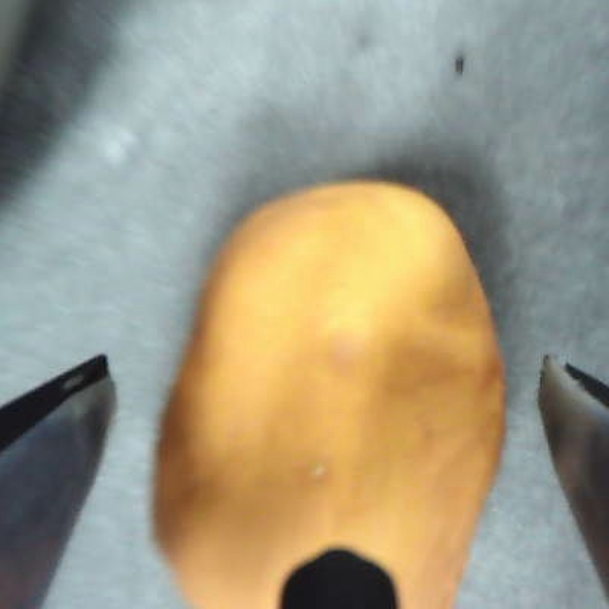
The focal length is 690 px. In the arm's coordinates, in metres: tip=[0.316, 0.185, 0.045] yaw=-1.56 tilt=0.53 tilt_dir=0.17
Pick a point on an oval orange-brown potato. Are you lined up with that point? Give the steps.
Oval orange-brown potato: at (335, 414)
Going straight down, the gripper lands at: (327, 373)
Gap right in the picture ~ 0.004 m
Gap up in the picture ~ -0.005 m
Picture right, in the arm's axes = (cos(yaw), sin(yaw)) = (cos(-1.56), sin(-1.56)) = (0.011, -1.000)
Picture up, in the arm's axes = (-sin(yaw), cos(yaw)) = (1.000, 0.011)
Move = gap right * picture right + gap up * picture up = 0.004 * (0.011, -1.000) + (-0.005) * (1.000, 0.011) = (-0.005, -0.004) m
New position = tip + move = (0.316, 0.185) + (-0.005, -0.004) = (0.311, 0.181) m
Distance to move = sqrt((-0.005)**2 + (-0.004)**2) = 0.006 m
Lined up (within 0.02 m)? 0.006 < 0.02, so yes
